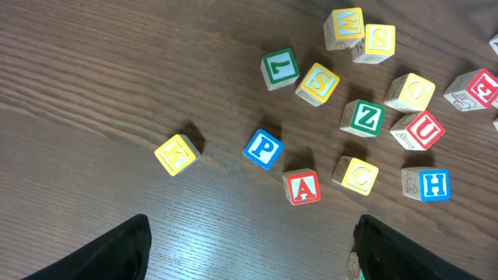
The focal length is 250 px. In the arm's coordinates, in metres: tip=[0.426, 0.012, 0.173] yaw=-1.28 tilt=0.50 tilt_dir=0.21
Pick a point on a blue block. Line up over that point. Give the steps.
Blue block: pixel (265, 147)
Going straight down, the gripper lands at: (242, 178)
Error right in the picture ≈ 0.021 m
Error up in the picture ≈ 0.033 m
Picture right, in the arm's axes = (cos(yaw), sin(yaw)) = (cos(-1.28), sin(-1.28)) = (0.287, -0.958)
Picture up, in the arm's axes = (-sin(yaw), cos(yaw)) = (0.958, 0.287)
Move = error right × picture right + error up × picture up = 0.021 × (0.287, -0.958) + 0.033 × (0.958, 0.287) = (0.038, -0.011) m
New position = tip + move = (0.426, 0.012) + (0.038, -0.011) = (0.464, 0.001) m
Length of the move = √(0.038² + (-0.011)²) = 0.040 m
Lined up already (within 0.02 m)? 0.040 ≥ 0.02, so no
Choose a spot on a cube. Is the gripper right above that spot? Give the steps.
Cube: pixel (317, 85)
Going straight down, the gripper lands at: (242, 178)
Error right in the picture ≈ 0.072 m
Error up in the picture ≈ 0.093 m
Picture right, in the arm's axes = (cos(yaw), sin(yaw)) = (cos(-1.28), sin(-1.28)) = (0.287, -0.958)
Picture up, in the arm's axes = (-sin(yaw), cos(yaw)) = (0.958, 0.287)
Move = error right × picture right + error up × picture up = 0.072 × (0.287, -0.958) + 0.093 × (0.958, 0.287) = (0.110, -0.042) m
New position = tip + move = (0.426, 0.012) + (0.110, -0.042) = (0.536, -0.030) m
Length of the move = √(0.110² + (-0.042)²) = 0.118 m
Lined up (within 0.02 m)? 0.118 ≥ 0.02, so no
